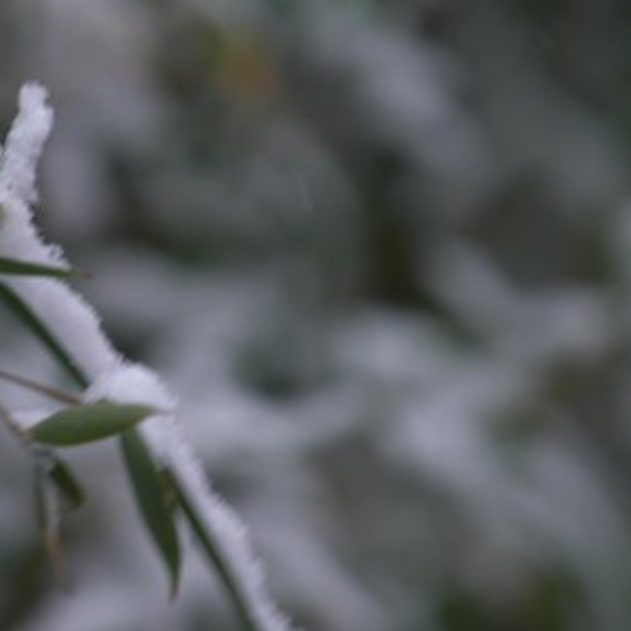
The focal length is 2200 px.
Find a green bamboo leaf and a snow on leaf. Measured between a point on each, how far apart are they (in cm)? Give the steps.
Green bamboo leaf: pixel (243, 610), depth ≈ 41.4 cm
Snow on leaf: pixel (26, 144), depth ≈ 39.0 cm
Offset in the image plane ≈ 9.4 cm
Depth offset = 41.4 − 39.0 = 2.4 cm
Total distance = √(offset in the image plane² + depth offset²) = √(9.4² + 2.4²) = 9.7 cm
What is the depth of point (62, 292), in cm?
40.7
